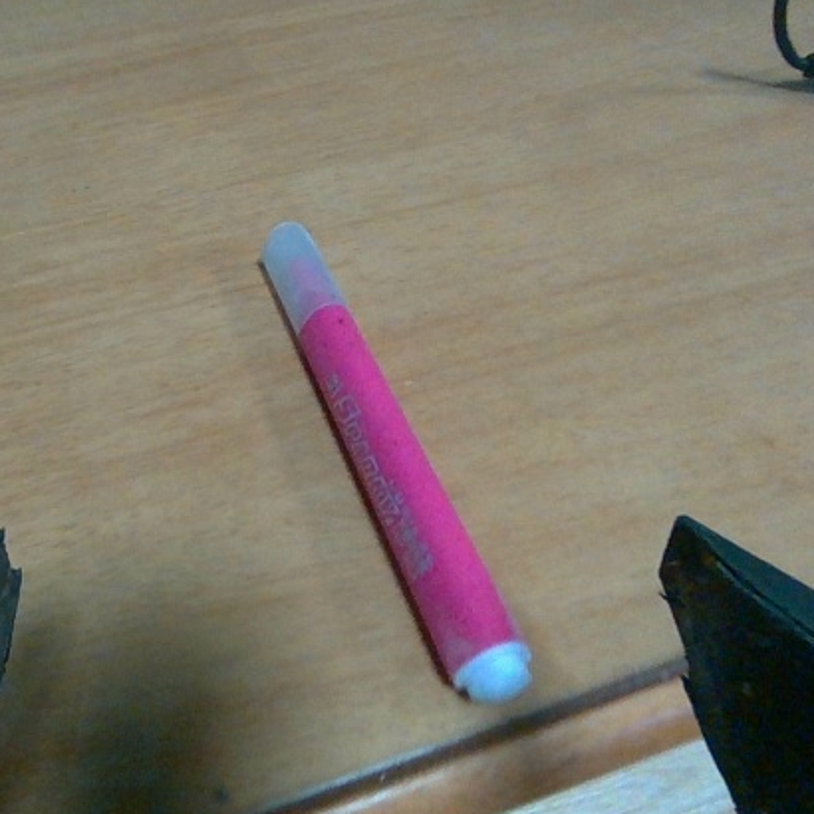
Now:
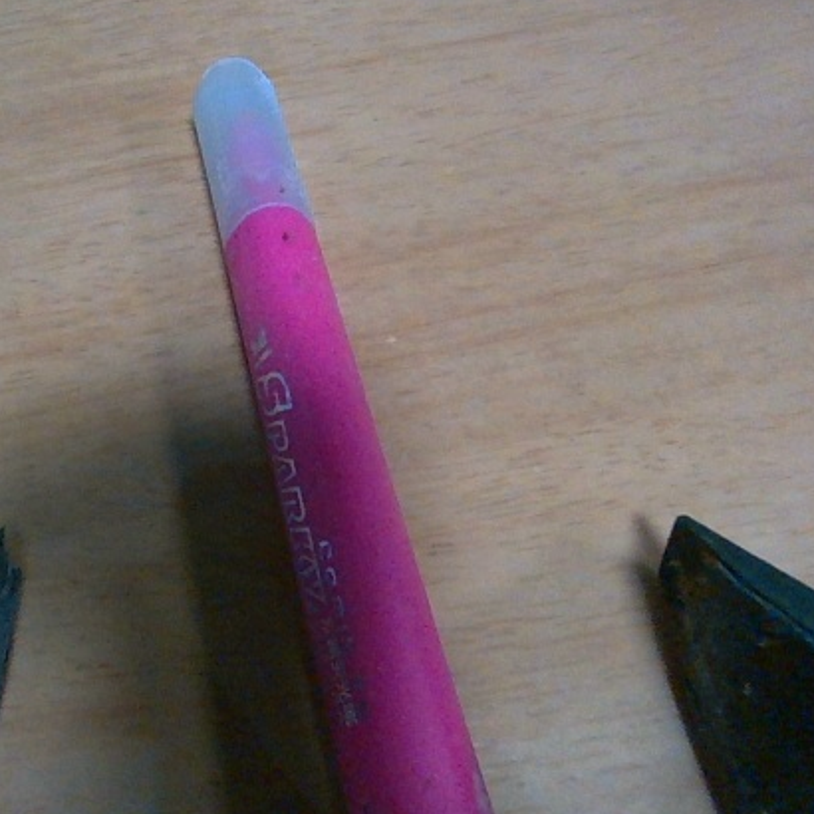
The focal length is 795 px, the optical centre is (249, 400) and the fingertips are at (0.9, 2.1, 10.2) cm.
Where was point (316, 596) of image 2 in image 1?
[391, 512]
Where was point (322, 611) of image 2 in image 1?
[396, 518]
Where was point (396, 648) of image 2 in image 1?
[445, 531]
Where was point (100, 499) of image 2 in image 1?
[242, 484]
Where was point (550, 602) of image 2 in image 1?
[528, 518]
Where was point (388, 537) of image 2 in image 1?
[431, 477]
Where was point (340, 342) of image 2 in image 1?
[381, 380]
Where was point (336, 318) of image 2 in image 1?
[376, 367]
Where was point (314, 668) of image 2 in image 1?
[395, 557]
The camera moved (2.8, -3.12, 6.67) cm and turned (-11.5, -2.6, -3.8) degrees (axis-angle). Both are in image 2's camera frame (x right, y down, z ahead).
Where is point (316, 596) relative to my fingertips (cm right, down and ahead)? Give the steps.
Same point in image 1: (391, 512)
Lens distortion: small
With the camera's turn undone = (391, 512) rotated by (11.5, 2.6, 3.8) degrees = (425, 362)
Disparity in y = 362 - 596 = -234 px
Pixels from centre = 362 - 400 = -38 px
Depth = (focal length * move down - pixels from centre * move ahead) / disparity = (795 * (-3.12) - (-38) * 6.67) / (-234) = (-2480.4 - (-253.46)) / (-234) = -2226.94 / (-234) = 9.5 cm
Right of the camera = (x - centre x) * depth / focal length = (316 - 249) * 9.5 / 795 = 0.8 cm
Down from the camera = (y - centre y) * depth / focal length = (596 - 400) * 9.5 / 795 = 2.3 cm
From the fingertips = (right, down, depth) - fingertips = (0.8, 2.3, 9.5) - (0.9, 2.1, 10.2) = (-0.1, 0.2, -0.7) cm
Between the fingers? yes
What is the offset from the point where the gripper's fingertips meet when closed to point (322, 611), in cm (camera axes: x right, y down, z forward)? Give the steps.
Same point in image 1: (396, 518)
Lens distortion: small
With the camera's turn undone = (396, 518) rotated by (11.5, 2.6, 3.8) degrees = (429, 369)
Disparity in y = 369 - 611 = -242 px
Pixels from centre = 369 - 400 = -31 px
Depth = (focal length * move down - pixels from centre * move ahead) / disparity = (795 * (-3.12) - (-31) * 6.67) / (-242) = (-2480.4 - (-206.77)) / (-242) = -2273.63 / (-242) = 9.4 cm
Right of the camera = (x - centre x) * depth / focal length = (322 - 249) * 9.4 / 795 = 0.9 cm
Down from the camera = (y - centre y) * depth / focal length = (611 - 400) * 9.4 / 795 = 2.5 cm
From the fingertips = (right, down, depth) - fingertips = (0.9, 2.5, 9.4) - (0.9, 2.1, 10.2) = (0.0, 0.4, -0.8) cm
Between the fingers? yes
